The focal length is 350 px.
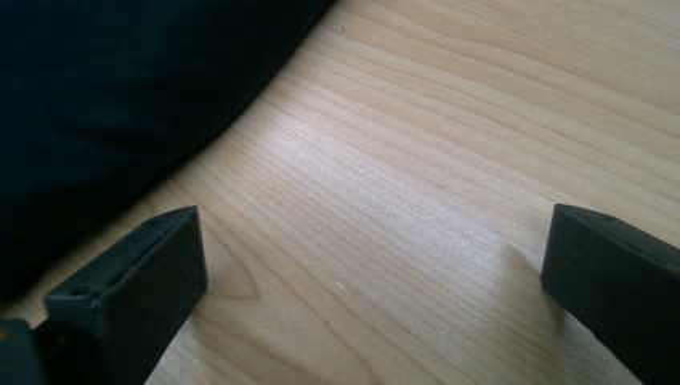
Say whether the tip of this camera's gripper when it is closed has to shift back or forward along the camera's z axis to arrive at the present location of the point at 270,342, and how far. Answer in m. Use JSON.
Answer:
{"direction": "back", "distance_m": 0.024}

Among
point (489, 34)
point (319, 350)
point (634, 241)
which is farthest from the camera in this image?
point (489, 34)

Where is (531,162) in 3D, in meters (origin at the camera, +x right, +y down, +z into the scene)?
(0.061, -0.009, 0.111)

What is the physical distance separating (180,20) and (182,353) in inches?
3.44

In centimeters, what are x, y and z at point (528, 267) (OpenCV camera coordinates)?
(5.2, 2.1, 9.6)

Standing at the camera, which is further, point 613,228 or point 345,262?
point 345,262

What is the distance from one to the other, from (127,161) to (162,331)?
1.94 inches

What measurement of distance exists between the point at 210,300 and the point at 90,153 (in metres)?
0.048

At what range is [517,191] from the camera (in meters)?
0.106

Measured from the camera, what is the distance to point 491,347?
8.7cm

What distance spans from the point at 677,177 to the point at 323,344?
119mm

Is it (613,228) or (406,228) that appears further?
(406,228)

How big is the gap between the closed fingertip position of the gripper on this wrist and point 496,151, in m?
0.046

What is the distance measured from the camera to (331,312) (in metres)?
0.091

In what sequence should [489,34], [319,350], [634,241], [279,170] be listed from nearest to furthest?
[634,241]
[319,350]
[279,170]
[489,34]

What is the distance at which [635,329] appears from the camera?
2.39 inches

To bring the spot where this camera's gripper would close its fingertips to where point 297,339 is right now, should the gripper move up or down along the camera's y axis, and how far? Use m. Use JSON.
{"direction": "down", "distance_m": 0.031}

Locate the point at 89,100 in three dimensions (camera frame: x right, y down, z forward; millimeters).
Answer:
(-62, -23, 85)

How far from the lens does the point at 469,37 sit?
0.447 feet

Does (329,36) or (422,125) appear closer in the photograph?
(422,125)

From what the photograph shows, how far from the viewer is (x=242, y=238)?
0.330 feet

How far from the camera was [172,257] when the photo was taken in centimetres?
6.8

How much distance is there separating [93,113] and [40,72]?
0.016m

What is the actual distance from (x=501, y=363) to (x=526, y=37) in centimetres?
12.0

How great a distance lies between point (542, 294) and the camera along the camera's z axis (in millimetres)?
93

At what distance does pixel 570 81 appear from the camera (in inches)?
4.95

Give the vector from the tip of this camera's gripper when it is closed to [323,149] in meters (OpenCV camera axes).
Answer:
(-0.014, -0.020, 0.001)
